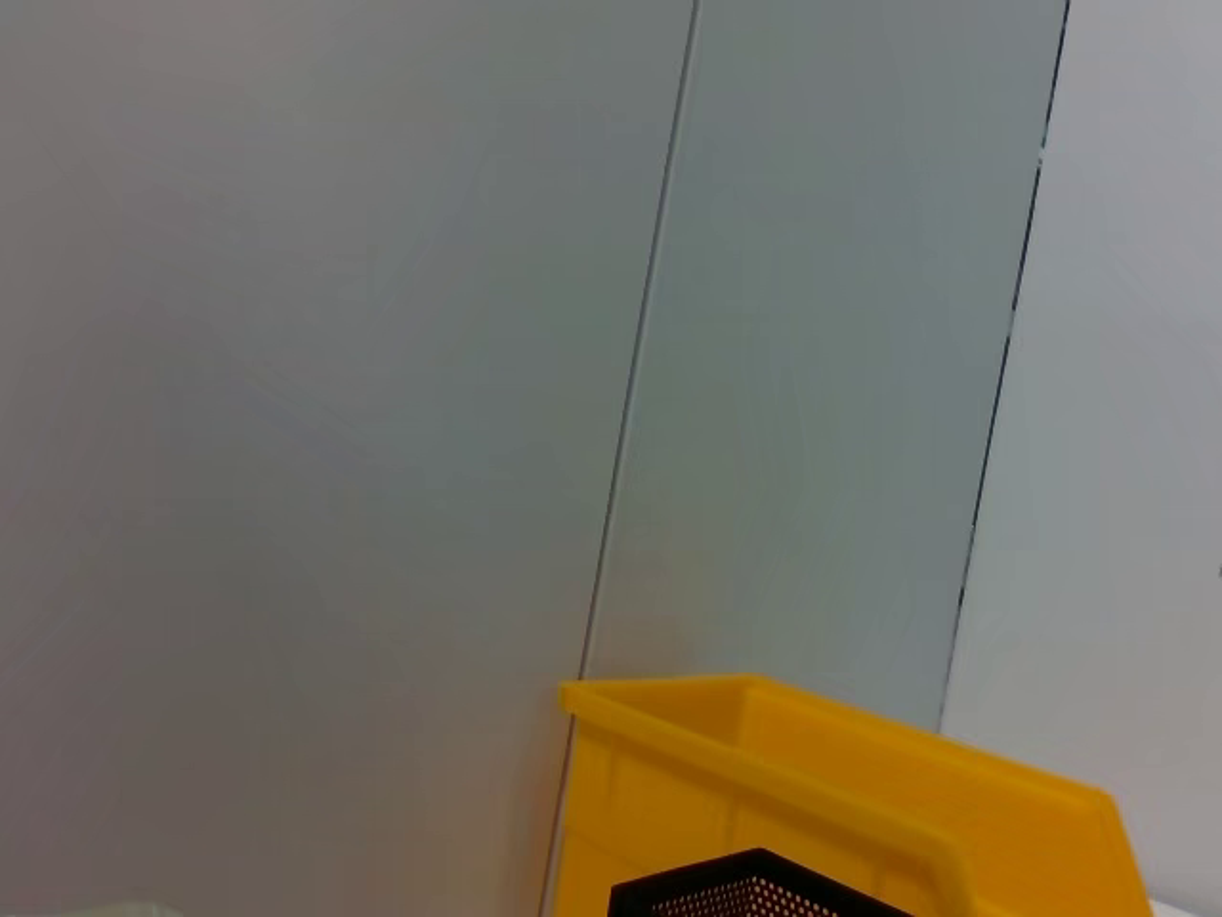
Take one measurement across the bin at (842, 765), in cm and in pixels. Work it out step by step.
Physical size ≈ 22.0 cm
Opposite edges: (568, 796), (1108, 796)
Size in pixels = 1108 - 568 = 540 px
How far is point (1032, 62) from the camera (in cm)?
79.8
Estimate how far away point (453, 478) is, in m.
0.460
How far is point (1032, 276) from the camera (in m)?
0.826
